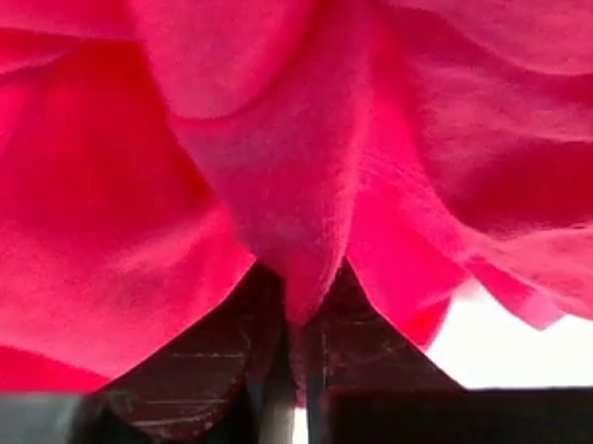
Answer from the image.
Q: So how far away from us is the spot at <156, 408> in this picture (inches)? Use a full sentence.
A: In camera coordinates, the spot at <156, 408> has a depth of 2.9 in.
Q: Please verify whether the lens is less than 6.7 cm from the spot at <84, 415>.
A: Yes
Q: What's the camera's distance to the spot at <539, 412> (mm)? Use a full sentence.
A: The camera sees the spot at <539, 412> at a depth of 33 mm.
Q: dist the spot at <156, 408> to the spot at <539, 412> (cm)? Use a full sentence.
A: The real-world distance between the spot at <156, 408> and the spot at <539, 412> is approximately 4.8 cm.
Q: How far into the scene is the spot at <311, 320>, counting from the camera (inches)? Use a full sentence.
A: Measured from the camera, the spot at <311, 320> is 4.2 in away.
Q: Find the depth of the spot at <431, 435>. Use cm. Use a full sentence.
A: The range from the camera to the spot at <431, 435> is 3.3 cm.
